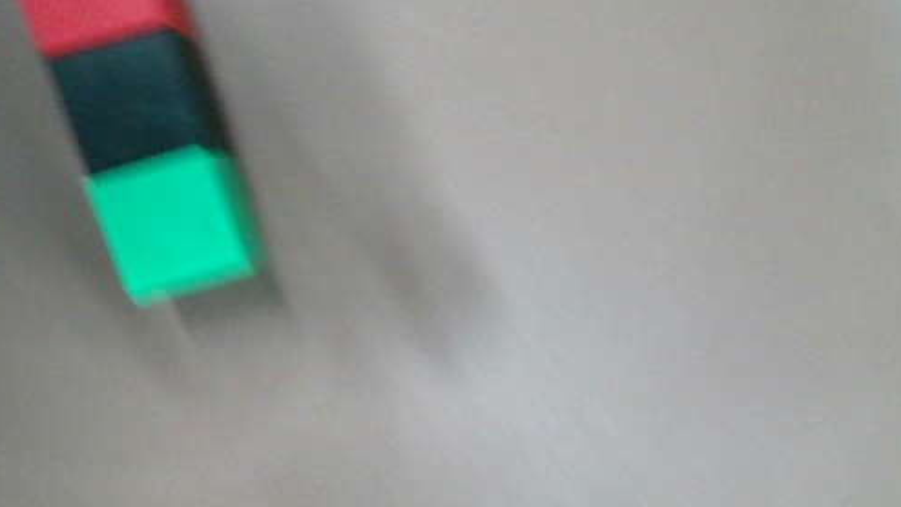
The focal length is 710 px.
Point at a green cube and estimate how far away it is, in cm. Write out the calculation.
Location: (174, 217)
Opposite edges: (153, 156), (198, 289)
Span in the image = √((198 − 153)² + (289 − 156)²) = 140 px
Physical span ≈ 3.7 cm
Depth = focal length × physical span ÷ span in the image = 710 × 3.7 ÷ 140 = 18.8 cm
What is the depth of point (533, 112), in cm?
23.7
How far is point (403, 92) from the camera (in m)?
0.231
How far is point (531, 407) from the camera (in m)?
0.258
